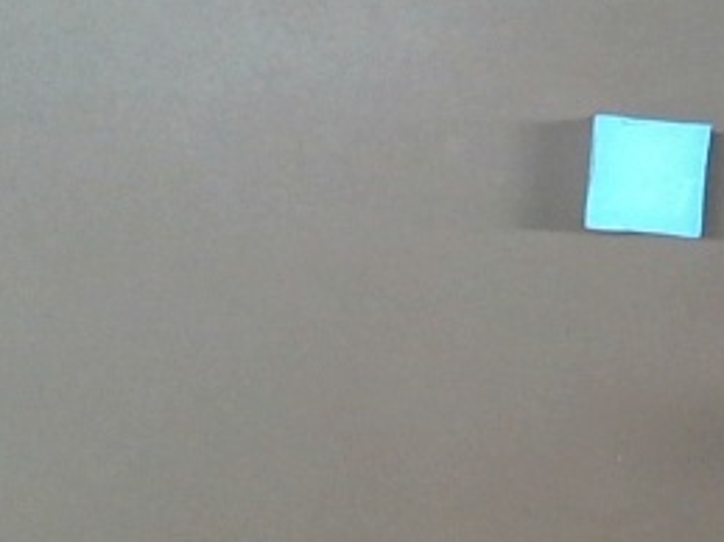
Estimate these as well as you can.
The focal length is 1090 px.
The spot at 420,60 is how far from the camera? -> Approximately 0.631 m.
The spot at 691,26 is how far from the camera? -> Approximately 0.600 m.
The spot at 543,504 is how far from the camera? -> Approximately 0.652 m.
